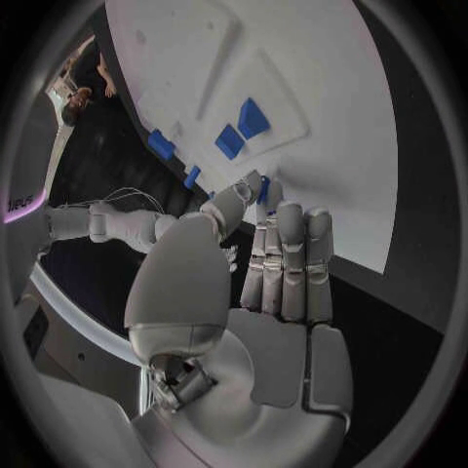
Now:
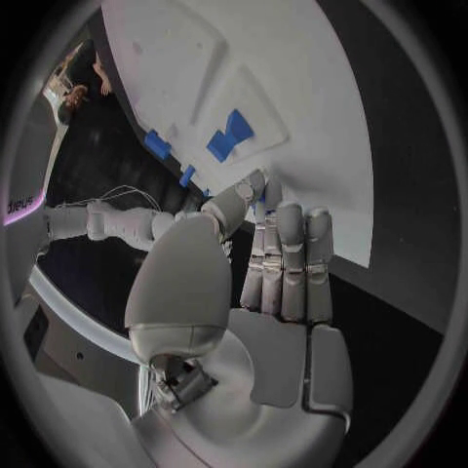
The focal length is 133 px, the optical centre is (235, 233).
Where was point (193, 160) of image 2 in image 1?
[199, 160]
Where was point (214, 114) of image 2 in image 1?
[225, 106]
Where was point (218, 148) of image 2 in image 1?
[228, 145]
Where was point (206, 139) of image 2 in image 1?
[214, 136]
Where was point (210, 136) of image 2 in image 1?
[218, 131]
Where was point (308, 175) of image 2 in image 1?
[327, 174]
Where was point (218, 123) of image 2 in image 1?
[229, 116]
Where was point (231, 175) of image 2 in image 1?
[240, 175]
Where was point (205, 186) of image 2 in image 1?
[210, 188]
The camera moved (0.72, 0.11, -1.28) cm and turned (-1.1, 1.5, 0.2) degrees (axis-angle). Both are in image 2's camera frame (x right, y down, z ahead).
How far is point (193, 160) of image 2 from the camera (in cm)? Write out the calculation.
Match in image 1: (199, 160)
Lens distortion: too large to triangulate
Depth by eye ≈ 23.0 cm
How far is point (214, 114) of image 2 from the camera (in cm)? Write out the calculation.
Match in image 1: (225, 106)
Lens distortion: too large to triangulate
Depth by eye ≈ 9.7 cm
